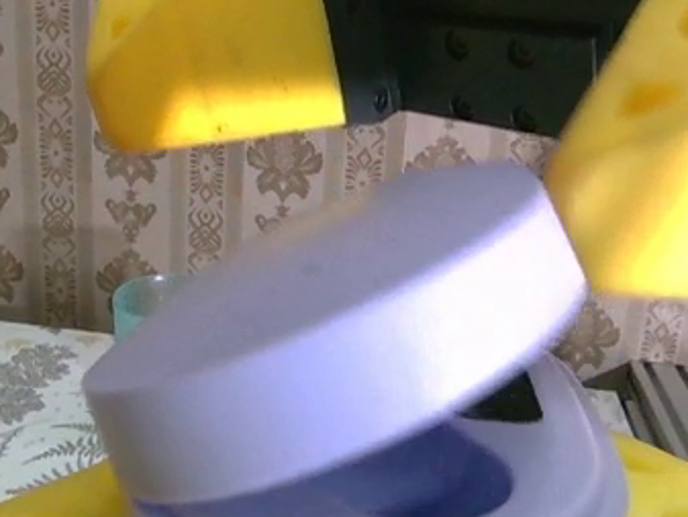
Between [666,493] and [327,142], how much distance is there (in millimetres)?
633

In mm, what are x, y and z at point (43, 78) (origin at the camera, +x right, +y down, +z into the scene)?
(-268, -161, 705)

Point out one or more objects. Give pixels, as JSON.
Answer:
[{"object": "lilac oval charging case", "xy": [364, 499]}]

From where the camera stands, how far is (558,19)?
0.15 m

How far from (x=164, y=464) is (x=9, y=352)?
2.219 ft

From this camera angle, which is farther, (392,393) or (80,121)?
(80,121)

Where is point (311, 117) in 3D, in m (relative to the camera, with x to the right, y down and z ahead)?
(-0.007, -0.030, 0.168)

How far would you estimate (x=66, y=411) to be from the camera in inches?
23.78

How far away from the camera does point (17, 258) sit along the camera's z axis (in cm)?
77.1

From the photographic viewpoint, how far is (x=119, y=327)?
0.56 m

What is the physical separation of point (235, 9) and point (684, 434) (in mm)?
587

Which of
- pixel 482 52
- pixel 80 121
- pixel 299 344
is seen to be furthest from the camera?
pixel 80 121

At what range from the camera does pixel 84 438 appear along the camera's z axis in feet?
1.89

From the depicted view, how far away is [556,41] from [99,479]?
11.6 cm

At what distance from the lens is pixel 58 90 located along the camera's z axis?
707 mm

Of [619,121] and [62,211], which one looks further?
[62,211]

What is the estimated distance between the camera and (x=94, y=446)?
568 mm

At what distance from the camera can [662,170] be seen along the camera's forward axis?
0.07 metres
